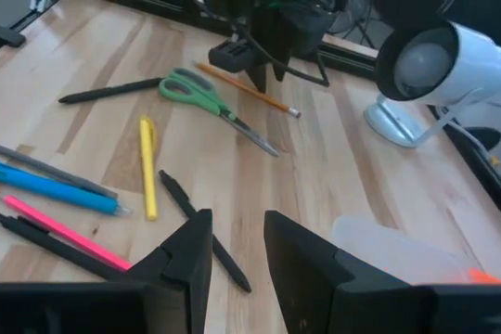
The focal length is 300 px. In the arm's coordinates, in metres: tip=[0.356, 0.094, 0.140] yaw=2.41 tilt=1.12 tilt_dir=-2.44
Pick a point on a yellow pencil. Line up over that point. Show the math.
Yellow pencil: pixel (147, 125)
Spot straight below the gripper: (166, 332)
Error right in the picture ≈ -0.045 m
Error up in the picture ≈ 0.211 m
Picture right, in the arm's axes = (cos(yaw), sin(yaw)) = (cos(2.41), sin(2.41)) = (-0.744, 0.668)
Picture up, in the arm's axes = (-sin(yaw), cos(yaw)) = (-0.668, -0.744)
Move = error right × picture right + error up × picture up = -0.045 × (-0.744, 0.668) + 0.211 × (-0.668, -0.744) = (-0.107, -0.187) m
New position = tip + move = (0.356, 0.094) + (-0.107, -0.187) = (0.249, -0.093) m
Distance to move = √((-0.107)² + (-0.187)²) = 0.215 m
Lined up before moving (within 0.02 m)? 0.215 ≥ 0.02, so no
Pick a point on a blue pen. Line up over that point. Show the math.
Blue pen: pixel (0, 172)
Spot straight below the gripper: (166, 332)
Error right in the picture ≈ -0.157 m
Error up in the picture ≈ 0.112 m
Picture right, in the arm's axes = (cos(yaw), sin(yaw)) = (cos(2.41), sin(2.41)) = (-0.744, 0.668)
Picture up, in the arm's axes = (-sin(yaw), cos(yaw)) = (-0.668, -0.744)
Move = error right × picture right + error up × picture up = -0.157 × (-0.744, 0.668) + 0.112 × (-0.668, -0.744) = (0.042, -0.188) m
New position = tip + move = (0.356, 0.094) + (0.042, -0.188) = (0.398, -0.094) m
Distance to move = √(0.042² + (-0.188)²) = 0.193 m
Lined up before moving (within 0.02 m)? 0.193 ≥ 0.02, so no
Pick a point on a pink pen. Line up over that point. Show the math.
Pink pen: pixel (81, 241)
Spot straight below the gripper: (166, 332)
Error right in the picture ≈ -0.076 m
Error up in the picture ≈ 0.061 m
Picture right, in the arm's axes = (cos(yaw), sin(yaw)) = (cos(2.41), sin(2.41)) = (-0.744, 0.668)
Picture up, in the arm's axes = (-sin(yaw), cos(yaw)) = (-0.668, -0.744)
Move = error right × picture right + error up × picture up = -0.076 × (-0.744, 0.668) + 0.061 × (-0.668, -0.744) = (0.016, -0.096) m
New position = tip + move = (0.356, 0.094) + (0.016, -0.096) = (0.372, -0.002) m
Distance to move = √(0.016² + (-0.096)²) = 0.097 m
Lined up before moving (within 0.02 m)? 0.097 ≥ 0.02, so no
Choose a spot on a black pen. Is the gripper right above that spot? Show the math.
Black pen: pixel (177, 193)
Spot straight below the gripper: (166, 332)
Error right in the picture ≈ -0.003 m
Error up in the picture ≈ 0.124 m
Picture right, in the arm's axes = (cos(yaw), sin(yaw)) = (cos(2.41), sin(2.41)) = (-0.744, 0.668)
Picture up, in the arm's axes = (-sin(yaw), cos(yaw)) = (-0.668, -0.744)
Move = error right × picture right + error up × picture up = -0.003 × (-0.744, 0.668) + 0.124 × (-0.668, -0.744) = (-0.081, -0.094) m
New position = tip + move = (0.356, 0.094) + (-0.081, -0.094) = (0.275, 0.000) m
Distance to move = √((-0.081)² + (-0.094)²) = 0.124 m
Lined up (within 0.02 m)? 0.124 ≥ 0.02, so no
